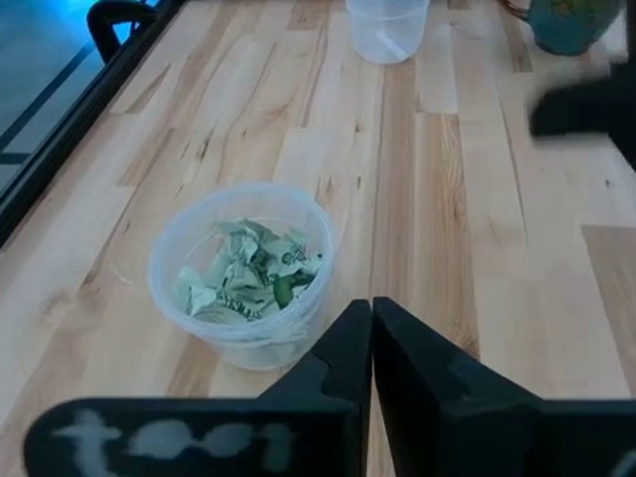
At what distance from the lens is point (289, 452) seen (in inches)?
1.40

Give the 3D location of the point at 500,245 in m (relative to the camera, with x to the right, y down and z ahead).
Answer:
(0.142, 0.006, 0.327)

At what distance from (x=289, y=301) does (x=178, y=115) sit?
328 mm

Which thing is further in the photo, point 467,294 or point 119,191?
point 119,191

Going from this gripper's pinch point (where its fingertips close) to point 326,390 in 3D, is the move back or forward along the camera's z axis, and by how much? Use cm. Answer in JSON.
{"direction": "back", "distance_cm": 4.9}

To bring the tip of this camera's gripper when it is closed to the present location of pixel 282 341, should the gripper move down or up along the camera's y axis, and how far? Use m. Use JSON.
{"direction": "down", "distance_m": 0.037}

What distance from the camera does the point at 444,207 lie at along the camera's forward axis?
35.8cm

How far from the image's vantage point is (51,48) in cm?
261.9

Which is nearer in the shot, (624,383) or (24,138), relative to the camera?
(624,383)

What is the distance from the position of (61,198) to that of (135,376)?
0.703 feet

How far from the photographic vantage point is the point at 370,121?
0.442 metres

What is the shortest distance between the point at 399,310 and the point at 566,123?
0.452 feet

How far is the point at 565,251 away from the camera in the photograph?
0.318 m

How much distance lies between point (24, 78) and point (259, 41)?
246.1 cm

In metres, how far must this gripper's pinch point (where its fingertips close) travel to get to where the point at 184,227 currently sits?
0.180

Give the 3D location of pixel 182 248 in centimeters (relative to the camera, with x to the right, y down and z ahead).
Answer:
(-8.0, 0.6, 25.8)

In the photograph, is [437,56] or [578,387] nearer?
[578,387]

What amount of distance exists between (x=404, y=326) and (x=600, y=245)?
1.000 feet

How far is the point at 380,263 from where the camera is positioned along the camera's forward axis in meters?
0.328

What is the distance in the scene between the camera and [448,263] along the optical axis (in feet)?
1.057

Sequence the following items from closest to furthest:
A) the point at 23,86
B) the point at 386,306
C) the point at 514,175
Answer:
the point at 386,306 → the point at 514,175 → the point at 23,86

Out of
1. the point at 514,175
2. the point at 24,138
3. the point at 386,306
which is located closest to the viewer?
the point at 386,306

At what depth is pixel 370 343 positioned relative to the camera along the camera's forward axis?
0.080 metres

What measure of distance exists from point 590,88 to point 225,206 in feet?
0.658

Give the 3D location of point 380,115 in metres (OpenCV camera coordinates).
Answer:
(0.066, -0.127, 0.445)

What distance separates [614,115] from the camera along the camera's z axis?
162 millimetres

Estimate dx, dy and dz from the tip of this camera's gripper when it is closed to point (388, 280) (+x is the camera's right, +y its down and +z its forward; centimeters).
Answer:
(3.8, 1.1, 20.9)
